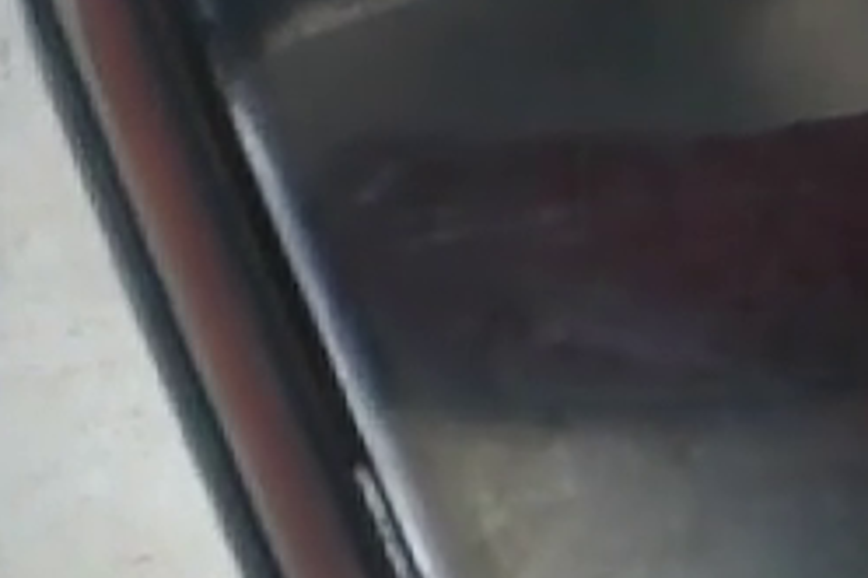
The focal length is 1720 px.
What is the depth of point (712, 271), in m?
0.185
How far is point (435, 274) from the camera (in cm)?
18.6
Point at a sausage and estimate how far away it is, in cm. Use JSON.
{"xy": [708, 236], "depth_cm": 18.4}
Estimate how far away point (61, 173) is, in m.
0.197
